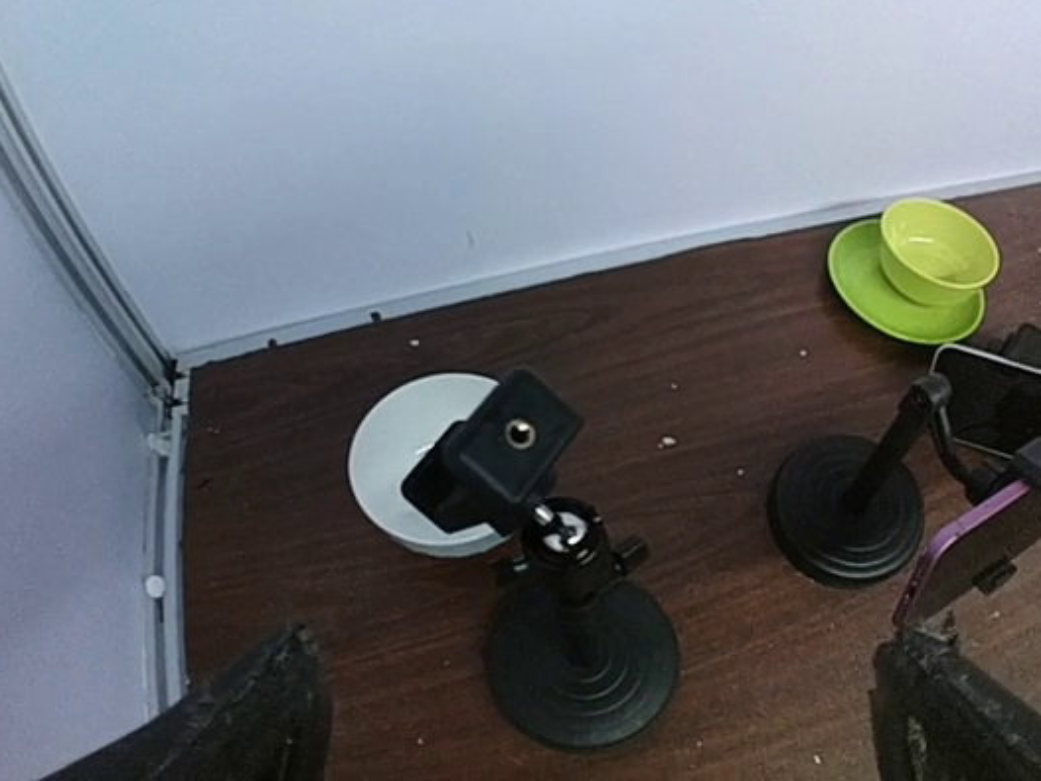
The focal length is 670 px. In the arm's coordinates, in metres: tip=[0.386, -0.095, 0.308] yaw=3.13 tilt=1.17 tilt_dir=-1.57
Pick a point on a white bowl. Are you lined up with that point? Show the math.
White bowl: pixel (411, 416)
Where the gripper would land if lowered vertically: below the image
Gap right in the image ≈ -0.124 m
Gap up in the image ≈ 0.213 m
Image right, in the arm's axes = (cos(yaw), sin(yaw)) = (cos(3.13), sin(3.13)) = (-1.000, 0.012)
Image up, in the arm's axes = (-sin(yaw), cos(yaw)) = (-0.012, -1.000)
Move = gap right × image right + gap up × image up = -0.124 × (-1.000, 0.012) + 0.213 × (-0.012, -1.000) = (0.121, -0.214) m
Goal = tip + move = (0.386, -0.095) + (0.121, -0.214) = (0.507, -0.309) m
Distance to move = √(0.121² + (-0.214)²) = 0.246 m
Lined up (within 0.02 m)? 0.246 ≥ 0.02, so no
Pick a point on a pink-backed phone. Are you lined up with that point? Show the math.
Pink-backed phone: pixel (1008, 522)
Where the gripper would land if lowered vertically: below the image
Gap right in the image ≈ 0.185 m
Gap up in the image ≈ 0.086 m
Image right, in the arm's axes = (cos(yaw), sin(yaw)) = (cos(3.13), sin(3.13)) = (-1.000, 0.012)
Image up, in the arm's axes = (-sin(yaw), cos(yaw)) = (-0.012, -1.000)
Move = gap right × image right + gap up × image up = 0.185 × (-1.000, 0.012) + 0.086 × (-0.012, -1.000) = (-0.186, -0.084) m
Goal = tip + move = (0.386, -0.095) + (-0.186, -0.084) = (0.200, -0.179) m
Distance to move = √((-0.186)² + (-0.084)²) = 0.204 m
Lined up (within 0.02 m)? 0.204 ≥ 0.02, so no
